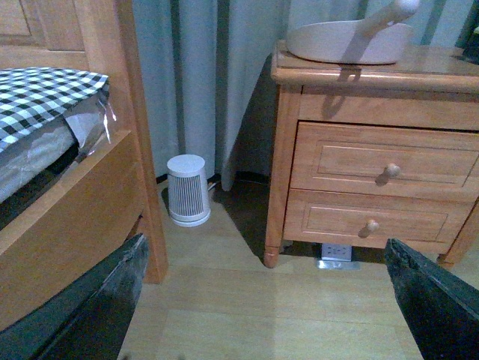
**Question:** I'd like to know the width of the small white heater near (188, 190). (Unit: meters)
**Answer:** 0.11 m

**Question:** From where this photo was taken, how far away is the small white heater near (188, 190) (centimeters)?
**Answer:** 85 cm

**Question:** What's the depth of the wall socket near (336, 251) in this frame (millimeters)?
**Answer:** 805 mm

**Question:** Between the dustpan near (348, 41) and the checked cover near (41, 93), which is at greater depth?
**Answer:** The dustpan

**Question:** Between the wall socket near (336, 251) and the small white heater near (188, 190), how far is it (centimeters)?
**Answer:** 44 cm

